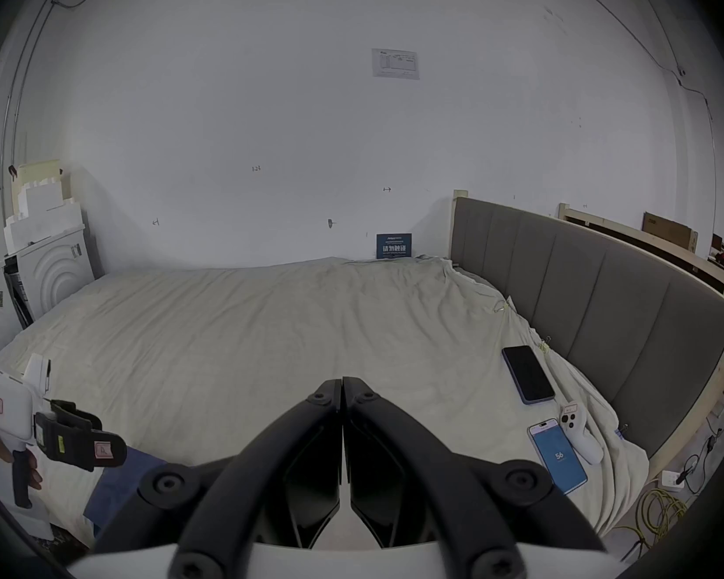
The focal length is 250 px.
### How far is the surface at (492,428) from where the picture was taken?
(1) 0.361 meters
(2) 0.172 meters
(1) 0.361 meters

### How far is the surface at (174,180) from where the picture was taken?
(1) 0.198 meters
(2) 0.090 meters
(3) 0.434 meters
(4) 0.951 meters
(4) 0.951 meters

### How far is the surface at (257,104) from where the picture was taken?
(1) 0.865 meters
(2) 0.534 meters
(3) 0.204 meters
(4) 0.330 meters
(1) 0.865 meters

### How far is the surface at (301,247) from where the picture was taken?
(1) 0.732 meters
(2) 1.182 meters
(2) 1.182 meters

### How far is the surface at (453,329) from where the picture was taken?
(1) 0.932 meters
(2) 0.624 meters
(2) 0.624 meters

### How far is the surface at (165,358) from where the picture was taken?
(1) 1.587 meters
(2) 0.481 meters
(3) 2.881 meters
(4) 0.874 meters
(2) 0.481 meters

